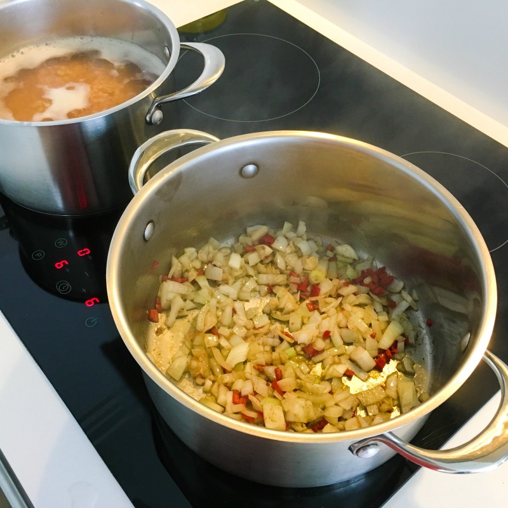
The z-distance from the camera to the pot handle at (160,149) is 587 millimetres.
